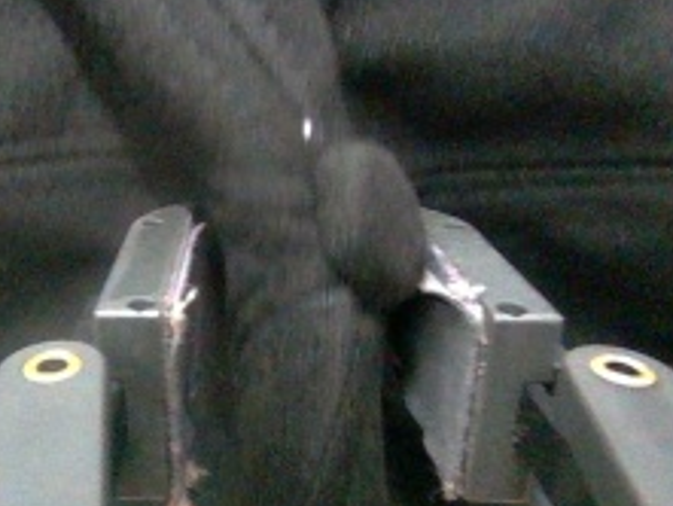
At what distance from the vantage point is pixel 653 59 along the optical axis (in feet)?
0.43

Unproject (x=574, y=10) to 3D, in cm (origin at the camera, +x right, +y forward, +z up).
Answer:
(4.3, 12.7, 4.4)

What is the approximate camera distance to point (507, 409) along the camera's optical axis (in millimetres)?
82

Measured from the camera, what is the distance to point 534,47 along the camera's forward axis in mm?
141

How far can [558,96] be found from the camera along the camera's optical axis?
131mm

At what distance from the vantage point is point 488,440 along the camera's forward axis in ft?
0.27

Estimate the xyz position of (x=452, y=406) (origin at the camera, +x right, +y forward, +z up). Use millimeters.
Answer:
(14, 87, -19)

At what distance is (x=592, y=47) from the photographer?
128mm

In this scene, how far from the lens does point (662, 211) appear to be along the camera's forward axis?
0.14 m

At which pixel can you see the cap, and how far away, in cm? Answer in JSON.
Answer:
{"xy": [500, 62], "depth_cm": 14.1}

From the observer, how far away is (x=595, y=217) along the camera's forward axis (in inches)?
5.52
